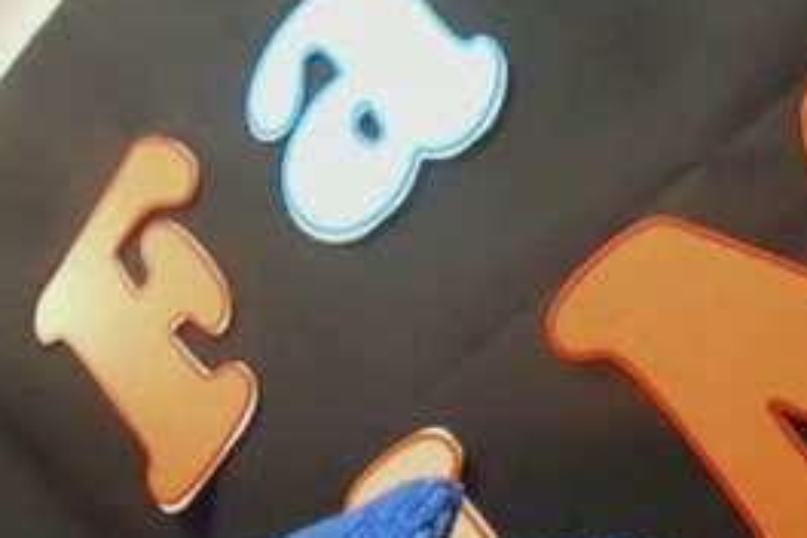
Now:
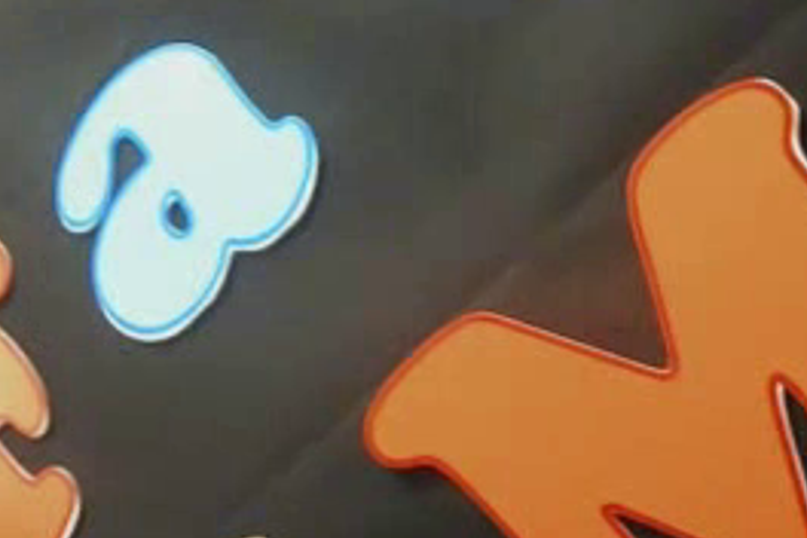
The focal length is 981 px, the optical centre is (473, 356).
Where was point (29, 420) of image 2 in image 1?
[210, 317]
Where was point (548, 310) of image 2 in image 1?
[725, 216]
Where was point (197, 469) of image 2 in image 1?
[377, 362]
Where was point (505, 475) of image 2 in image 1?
[679, 369]
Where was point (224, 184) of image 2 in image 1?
[414, 97]
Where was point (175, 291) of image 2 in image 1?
[364, 195]
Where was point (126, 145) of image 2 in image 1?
[318, 60]
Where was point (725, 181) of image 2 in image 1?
out of view
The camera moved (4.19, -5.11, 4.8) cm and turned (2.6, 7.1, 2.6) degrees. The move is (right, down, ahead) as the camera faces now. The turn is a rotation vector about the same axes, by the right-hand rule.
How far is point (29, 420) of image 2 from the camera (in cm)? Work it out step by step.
Same point in image 1: (210, 317)
Lens distortion: too large to triangulate
Depth by eye: about 82.1 cm
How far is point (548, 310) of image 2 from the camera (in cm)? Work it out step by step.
Same point in image 1: (725, 216)
Lens distortion: too large to triangulate
Depth by eye: about 67.0 cm
